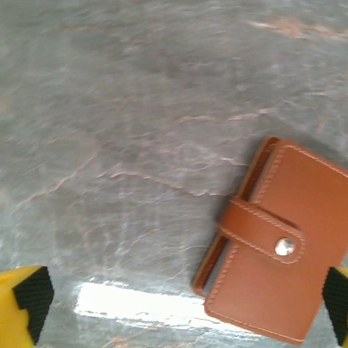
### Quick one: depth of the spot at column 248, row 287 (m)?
Maybe 0.156 meters.

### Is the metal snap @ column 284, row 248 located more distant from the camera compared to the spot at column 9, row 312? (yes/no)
Yes.

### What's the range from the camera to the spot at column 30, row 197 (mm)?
Looks like 151 millimeters.

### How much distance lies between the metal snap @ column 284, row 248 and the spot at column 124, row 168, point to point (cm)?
Straight line: 9.6 centimeters.

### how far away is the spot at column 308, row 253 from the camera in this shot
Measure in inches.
Depth: 6.3 inches.

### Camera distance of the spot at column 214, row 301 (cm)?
About 15.4 centimeters.

